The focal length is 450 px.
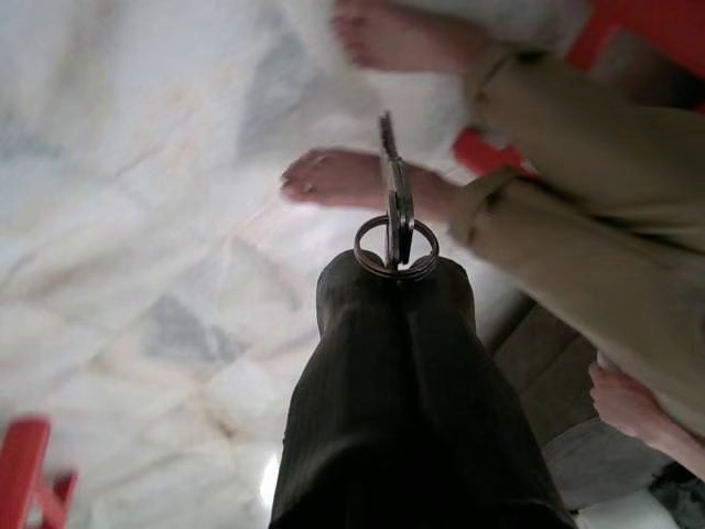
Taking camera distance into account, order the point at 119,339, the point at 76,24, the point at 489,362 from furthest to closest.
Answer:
the point at 119,339 → the point at 76,24 → the point at 489,362

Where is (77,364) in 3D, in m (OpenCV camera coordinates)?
(-0.540, 0.188, 0.868)

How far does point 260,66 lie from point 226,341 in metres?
0.58

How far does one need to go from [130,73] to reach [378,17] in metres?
0.32

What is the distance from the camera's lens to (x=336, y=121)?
671 mm

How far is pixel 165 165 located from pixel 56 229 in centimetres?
19.3

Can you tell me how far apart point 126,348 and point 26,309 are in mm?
188

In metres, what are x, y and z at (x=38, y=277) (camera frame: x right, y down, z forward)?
(-0.504, 0.015, 0.708)

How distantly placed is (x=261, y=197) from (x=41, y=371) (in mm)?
563

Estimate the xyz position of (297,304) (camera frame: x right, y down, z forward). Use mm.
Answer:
(-120, 79, 947)

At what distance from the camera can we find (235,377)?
106.9 cm

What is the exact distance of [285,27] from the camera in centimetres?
55.9

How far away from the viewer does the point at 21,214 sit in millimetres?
624

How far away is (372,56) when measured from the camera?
1.972ft

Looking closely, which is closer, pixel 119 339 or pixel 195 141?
pixel 195 141

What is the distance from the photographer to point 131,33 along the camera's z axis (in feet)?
1.69

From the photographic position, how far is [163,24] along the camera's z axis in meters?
0.52

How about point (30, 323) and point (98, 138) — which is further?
point (30, 323)

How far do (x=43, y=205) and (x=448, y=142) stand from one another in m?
0.63

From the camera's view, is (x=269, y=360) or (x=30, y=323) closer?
(x=30, y=323)

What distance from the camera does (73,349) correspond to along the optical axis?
838mm

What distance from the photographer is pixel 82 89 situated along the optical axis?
1.770ft

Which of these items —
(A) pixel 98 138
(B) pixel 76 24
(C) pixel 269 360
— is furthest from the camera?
(C) pixel 269 360
